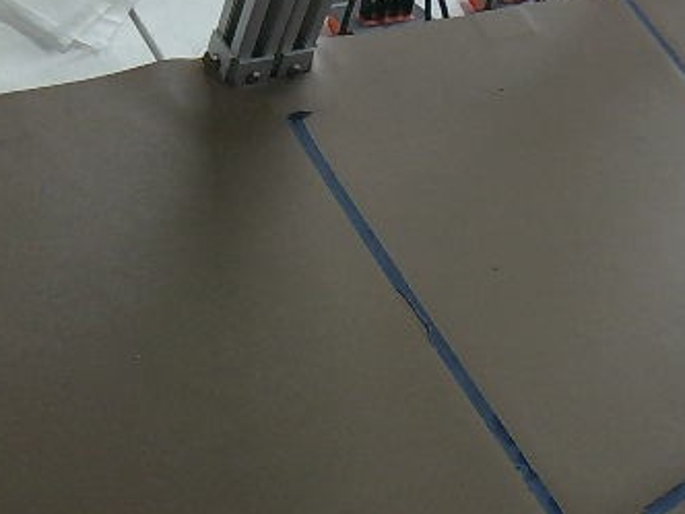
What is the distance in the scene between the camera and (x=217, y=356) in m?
0.536

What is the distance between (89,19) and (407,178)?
0.965ft

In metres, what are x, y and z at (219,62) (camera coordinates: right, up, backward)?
(-0.079, 0.125, -0.638)

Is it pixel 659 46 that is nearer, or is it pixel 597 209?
pixel 597 209

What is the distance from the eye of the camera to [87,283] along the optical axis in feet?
1.757

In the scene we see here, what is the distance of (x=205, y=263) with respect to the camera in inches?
22.34

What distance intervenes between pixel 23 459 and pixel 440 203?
31.5cm

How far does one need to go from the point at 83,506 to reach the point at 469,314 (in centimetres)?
26.1

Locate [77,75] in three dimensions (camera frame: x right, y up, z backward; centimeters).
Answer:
(-19.7, 13.5, -74.7)

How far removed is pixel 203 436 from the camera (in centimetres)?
50.6

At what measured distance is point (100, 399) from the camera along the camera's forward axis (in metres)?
0.500

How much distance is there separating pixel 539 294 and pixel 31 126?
1.092 ft

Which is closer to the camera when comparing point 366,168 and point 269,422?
point 269,422

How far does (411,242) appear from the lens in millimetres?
628

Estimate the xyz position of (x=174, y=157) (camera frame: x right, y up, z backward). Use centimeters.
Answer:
(-10.2, 6.0, -60.3)

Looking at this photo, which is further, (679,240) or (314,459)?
(679,240)

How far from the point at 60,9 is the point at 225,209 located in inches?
10.79

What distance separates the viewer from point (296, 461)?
1.685 feet

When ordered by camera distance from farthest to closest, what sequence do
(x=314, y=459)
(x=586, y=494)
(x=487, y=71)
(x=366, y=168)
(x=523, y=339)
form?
(x=487, y=71)
(x=366, y=168)
(x=523, y=339)
(x=586, y=494)
(x=314, y=459)

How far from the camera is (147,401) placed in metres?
0.508

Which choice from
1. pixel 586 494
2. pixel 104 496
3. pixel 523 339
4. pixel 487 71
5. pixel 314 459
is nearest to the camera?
pixel 104 496

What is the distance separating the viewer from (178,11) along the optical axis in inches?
32.28

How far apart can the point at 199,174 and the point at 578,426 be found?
0.925ft
